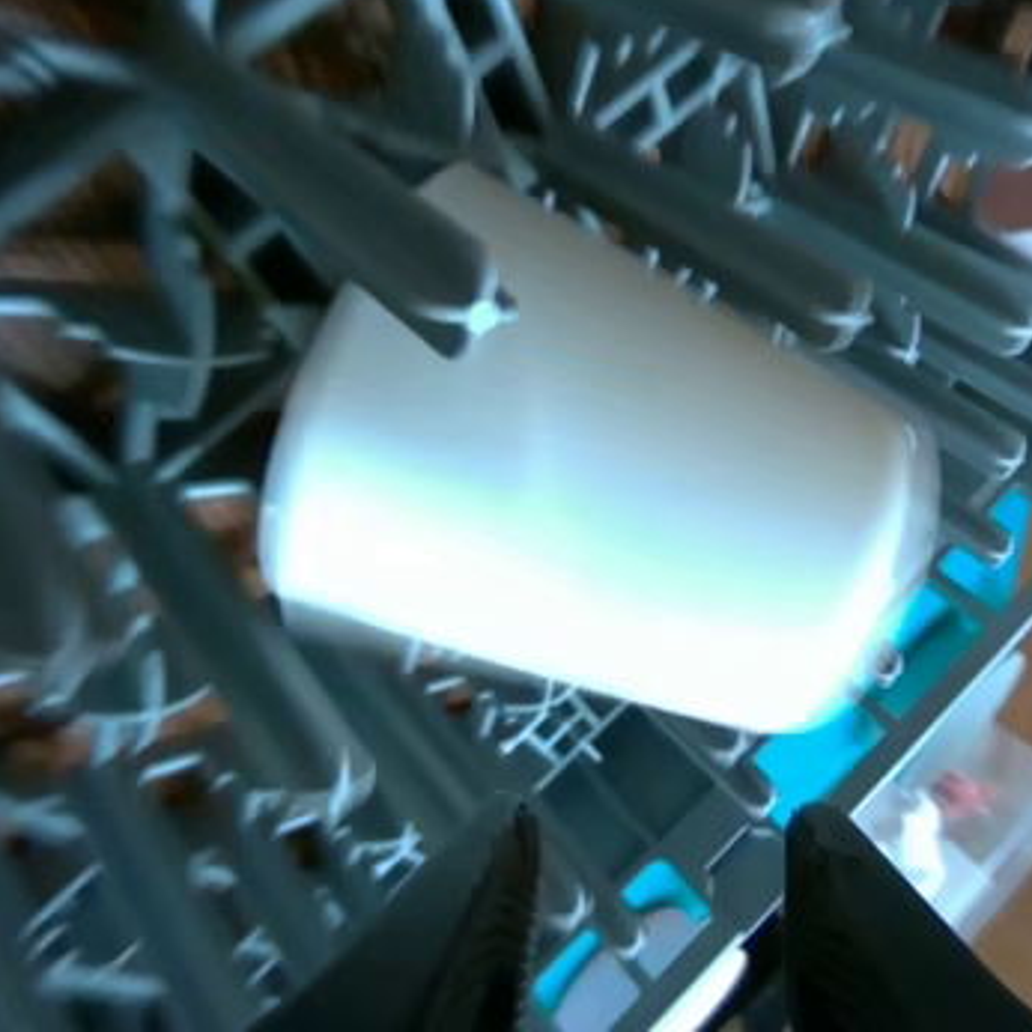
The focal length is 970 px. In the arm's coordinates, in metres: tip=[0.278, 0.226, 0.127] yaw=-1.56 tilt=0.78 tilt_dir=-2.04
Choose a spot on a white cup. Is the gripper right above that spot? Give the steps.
White cup: at (601, 526)
Spot straight below the gripper: (344, 492)
Offset right in the image ≈ 0.026 m
Offset up in the image ≈ -0.007 m
Image right, in the arm's axes = (cos(yaw), sin(yaw)) = (cos(-1.56), sin(-1.56)) = (0.011, -1.000)
Image up, in the arm's axes = (-sin(yaw), cos(yaw)) = (1.000, 0.011)
Move = offset right · image right + offset up · image up = 0.026 · (0.011, -1.000) + (-0.007) · (1.000, 0.011) = (-0.007, -0.026) m
Target = tip + move = (0.278, 0.226) + (-0.007, -0.026) = (0.271, 0.200) m
Length of the move = √((-0.007)² + (-0.026)²) = 0.027 m
Lined up (within 0.02 m)? 0.027 ≥ 0.02, so no
